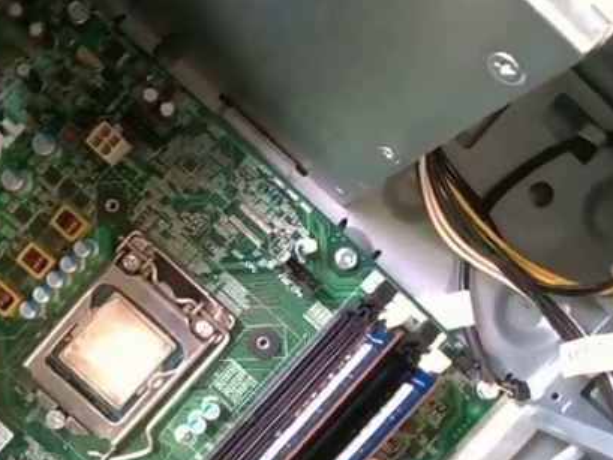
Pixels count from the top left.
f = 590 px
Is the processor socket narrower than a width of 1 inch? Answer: no
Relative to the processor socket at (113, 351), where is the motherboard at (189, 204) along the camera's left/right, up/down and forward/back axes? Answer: 1.1 inches right, 2.1 inches up, 0.1 inches forward
